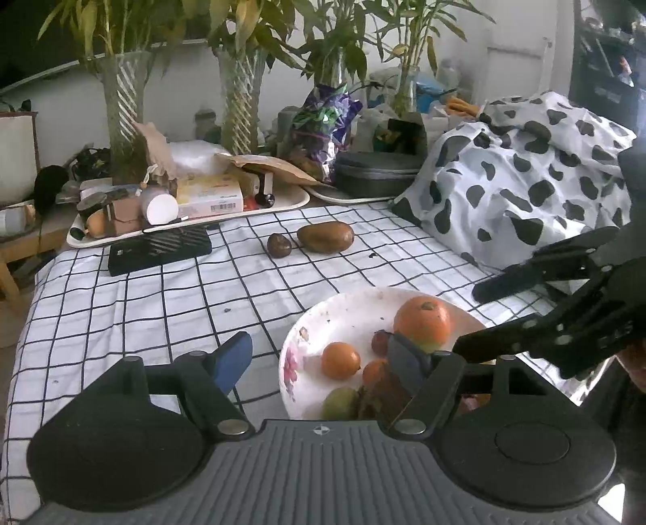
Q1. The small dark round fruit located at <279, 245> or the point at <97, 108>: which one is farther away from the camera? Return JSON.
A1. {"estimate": "point at <97, 108>"}

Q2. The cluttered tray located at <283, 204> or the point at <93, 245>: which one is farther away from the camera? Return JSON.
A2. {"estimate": "cluttered tray located at <283, 204>"}

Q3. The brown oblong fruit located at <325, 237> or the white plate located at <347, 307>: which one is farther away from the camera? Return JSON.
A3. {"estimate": "brown oblong fruit"}

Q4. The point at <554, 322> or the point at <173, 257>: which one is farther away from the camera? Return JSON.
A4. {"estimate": "point at <173, 257>"}

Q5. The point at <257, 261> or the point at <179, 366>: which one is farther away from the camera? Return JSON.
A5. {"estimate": "point at <257, 261>"}

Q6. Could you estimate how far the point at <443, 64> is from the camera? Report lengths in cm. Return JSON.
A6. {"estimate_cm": 115.2}

